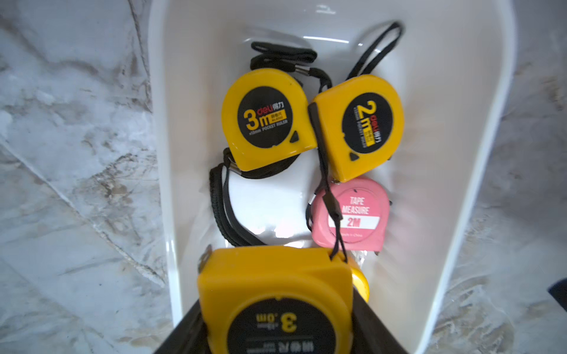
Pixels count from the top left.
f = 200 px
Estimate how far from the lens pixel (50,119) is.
14.1 cm
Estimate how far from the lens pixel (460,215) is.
12.0 cm
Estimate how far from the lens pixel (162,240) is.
17.0 cm
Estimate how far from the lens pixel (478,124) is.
11.1 cm
